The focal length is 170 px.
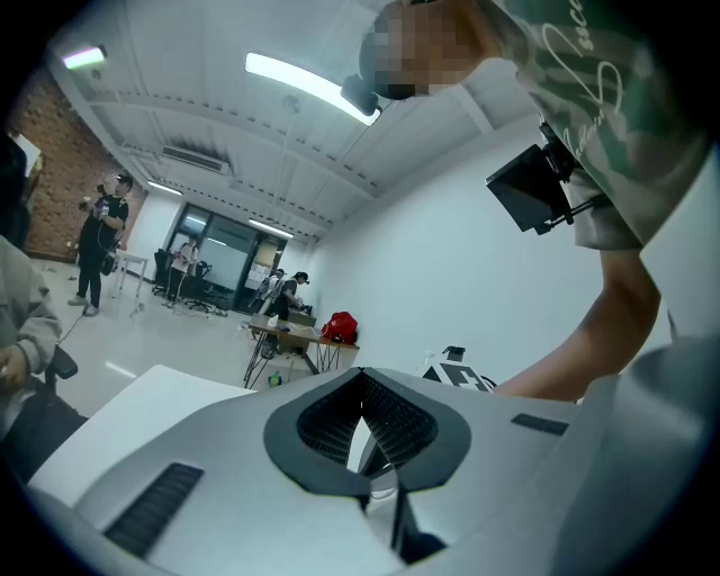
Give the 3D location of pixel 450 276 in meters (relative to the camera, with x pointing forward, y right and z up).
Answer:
(1.011, 0.579, 0.081)

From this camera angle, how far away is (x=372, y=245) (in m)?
1.800

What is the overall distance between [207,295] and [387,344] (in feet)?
15.268

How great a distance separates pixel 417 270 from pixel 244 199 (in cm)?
343.7

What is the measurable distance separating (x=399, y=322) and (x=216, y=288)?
15.007 feet

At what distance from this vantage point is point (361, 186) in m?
2.199

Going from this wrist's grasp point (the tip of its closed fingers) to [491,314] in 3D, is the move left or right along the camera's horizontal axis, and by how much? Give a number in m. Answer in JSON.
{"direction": "right", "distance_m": 0.680}

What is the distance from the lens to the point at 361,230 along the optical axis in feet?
6.863

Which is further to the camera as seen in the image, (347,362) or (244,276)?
(244,276)

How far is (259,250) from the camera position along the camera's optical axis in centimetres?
388.9

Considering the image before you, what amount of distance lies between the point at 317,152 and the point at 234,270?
3.484 meters

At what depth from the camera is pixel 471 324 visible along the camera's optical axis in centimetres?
83.5

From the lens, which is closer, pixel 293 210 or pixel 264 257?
pixel 293 210

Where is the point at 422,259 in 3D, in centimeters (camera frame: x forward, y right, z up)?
(122.6, 47.0, 22.2)

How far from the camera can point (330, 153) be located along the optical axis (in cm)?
178.4

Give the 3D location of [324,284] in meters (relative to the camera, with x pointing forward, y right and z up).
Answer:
(2.626, -0.551, 0.074)

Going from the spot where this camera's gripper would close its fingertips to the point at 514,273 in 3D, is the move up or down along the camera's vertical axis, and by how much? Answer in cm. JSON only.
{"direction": "up", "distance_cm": 13.0}

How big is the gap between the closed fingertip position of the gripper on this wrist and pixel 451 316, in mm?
1003

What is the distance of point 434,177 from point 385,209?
0.643 metres

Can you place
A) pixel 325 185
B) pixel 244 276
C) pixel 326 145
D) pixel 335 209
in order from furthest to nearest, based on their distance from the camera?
1. pixel 244 276
2. pixel 335 209
3. pixel 325 185
4. pixel 326 145

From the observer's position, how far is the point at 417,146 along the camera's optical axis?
59.42 inches

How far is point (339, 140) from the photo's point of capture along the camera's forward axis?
1585 millimetres

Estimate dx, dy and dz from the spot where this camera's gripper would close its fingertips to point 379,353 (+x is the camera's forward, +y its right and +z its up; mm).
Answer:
(1248, 157, -488)

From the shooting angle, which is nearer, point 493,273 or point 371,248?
point 493,273

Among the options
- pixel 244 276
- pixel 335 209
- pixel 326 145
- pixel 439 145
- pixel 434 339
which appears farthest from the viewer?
pixel 244 276

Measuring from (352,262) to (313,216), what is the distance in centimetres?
169.0

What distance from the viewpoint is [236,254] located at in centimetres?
370.7
